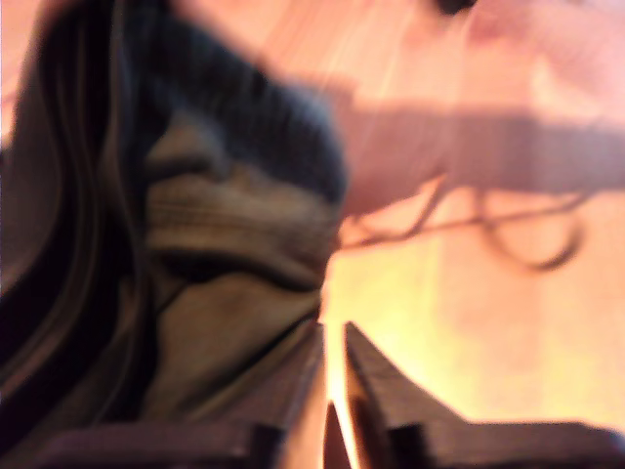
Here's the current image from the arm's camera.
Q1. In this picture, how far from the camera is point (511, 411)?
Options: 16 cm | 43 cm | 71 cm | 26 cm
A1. 16 cm

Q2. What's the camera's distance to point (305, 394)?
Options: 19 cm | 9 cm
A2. 9 cm

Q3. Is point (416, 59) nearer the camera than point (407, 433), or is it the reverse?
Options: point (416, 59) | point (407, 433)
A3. point (407, 433)

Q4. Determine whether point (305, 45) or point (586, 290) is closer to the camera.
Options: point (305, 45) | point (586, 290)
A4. point (586, 290)

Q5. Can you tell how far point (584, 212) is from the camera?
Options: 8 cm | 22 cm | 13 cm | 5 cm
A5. 22 cm

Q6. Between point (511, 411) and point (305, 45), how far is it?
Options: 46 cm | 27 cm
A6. 27 cm

